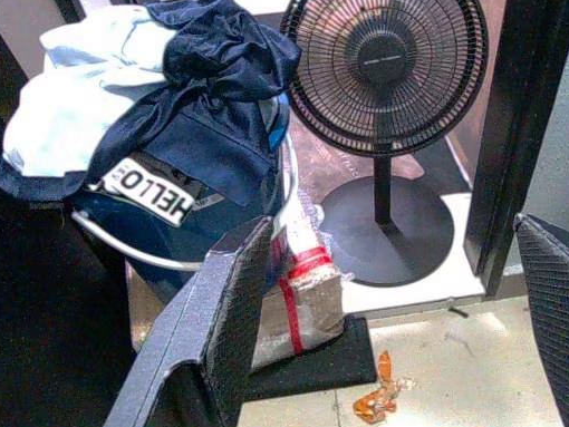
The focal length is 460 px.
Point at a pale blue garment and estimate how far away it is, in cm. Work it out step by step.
Location: (106, 56)
Opposite edges: (9, 162), (147, 12)
Span in pixels = sqrt((147 - 9)^2 + (162 - 12)^2) = 204 px
Real span: about 22.1 cm
Distance = focal length * real span / span in pixels = 460 * 22.1 / 204 = 49.8 cm
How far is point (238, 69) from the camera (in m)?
0.479
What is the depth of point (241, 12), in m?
0.508
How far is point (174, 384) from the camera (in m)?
0.068
